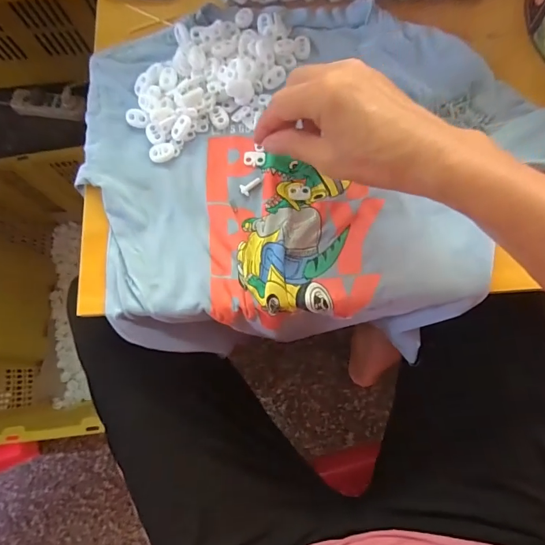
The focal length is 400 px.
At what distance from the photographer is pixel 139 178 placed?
0.346 meters

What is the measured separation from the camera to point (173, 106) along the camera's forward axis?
0.347m

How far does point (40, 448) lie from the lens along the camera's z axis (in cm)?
81.4

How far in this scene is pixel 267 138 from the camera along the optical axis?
0.985 ft

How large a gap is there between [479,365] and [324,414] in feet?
1.492

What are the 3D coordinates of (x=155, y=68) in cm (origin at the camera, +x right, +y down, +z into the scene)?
(-10.5, -18.1, 35.2)

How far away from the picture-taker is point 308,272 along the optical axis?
319 millimetres

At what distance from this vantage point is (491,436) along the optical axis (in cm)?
37.6

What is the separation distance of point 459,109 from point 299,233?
0.566ft

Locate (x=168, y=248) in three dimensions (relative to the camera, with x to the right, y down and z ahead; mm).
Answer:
(-86, -20, 328)

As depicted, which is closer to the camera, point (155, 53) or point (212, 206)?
point (212, 206)

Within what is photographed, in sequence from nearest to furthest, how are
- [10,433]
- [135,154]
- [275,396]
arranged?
[135,154], [10,433], [275,396]

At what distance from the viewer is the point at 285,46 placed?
0.355m

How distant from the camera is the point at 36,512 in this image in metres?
0.793

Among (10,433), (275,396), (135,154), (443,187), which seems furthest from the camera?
(275,396)

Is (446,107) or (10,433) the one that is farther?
(10,433)

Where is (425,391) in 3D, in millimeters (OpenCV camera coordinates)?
(166, 129, 428)

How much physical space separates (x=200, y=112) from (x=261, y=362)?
1.936ft

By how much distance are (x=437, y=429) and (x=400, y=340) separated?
0.323ft

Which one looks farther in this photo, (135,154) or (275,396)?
(275,396)

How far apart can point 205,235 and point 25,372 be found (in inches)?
25.57

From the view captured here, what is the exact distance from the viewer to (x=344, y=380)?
808mm

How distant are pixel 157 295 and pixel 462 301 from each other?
0.805 ft
